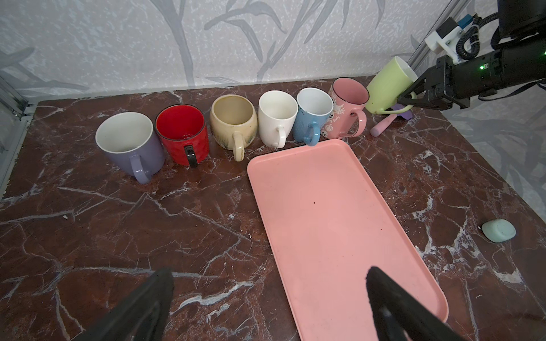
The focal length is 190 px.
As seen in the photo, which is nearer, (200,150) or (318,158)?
(200,150)

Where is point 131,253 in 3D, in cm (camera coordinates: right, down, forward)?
(-23.3, 12.9, 31.7)

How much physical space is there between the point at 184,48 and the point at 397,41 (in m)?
0.689

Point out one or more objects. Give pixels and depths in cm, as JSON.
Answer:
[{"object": "pink mug", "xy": [346, 109], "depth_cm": 41.7}]

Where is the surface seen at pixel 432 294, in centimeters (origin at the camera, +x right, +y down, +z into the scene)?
(29.1, 21.2, 34.7)

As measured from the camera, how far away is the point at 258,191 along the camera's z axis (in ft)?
1.310

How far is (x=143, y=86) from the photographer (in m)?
0.520

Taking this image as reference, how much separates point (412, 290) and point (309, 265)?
19.2cm

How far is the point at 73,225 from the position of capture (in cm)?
32.4

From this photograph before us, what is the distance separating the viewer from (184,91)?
519mm

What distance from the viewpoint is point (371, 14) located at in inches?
22.14

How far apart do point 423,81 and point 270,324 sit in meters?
0.494

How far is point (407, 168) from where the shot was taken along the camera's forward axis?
0.497 meters

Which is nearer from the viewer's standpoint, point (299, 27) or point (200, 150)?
point (200, 150)

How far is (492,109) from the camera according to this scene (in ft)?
1.867

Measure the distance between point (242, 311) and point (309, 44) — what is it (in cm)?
64.3

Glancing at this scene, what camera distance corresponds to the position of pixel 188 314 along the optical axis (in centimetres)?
28.8
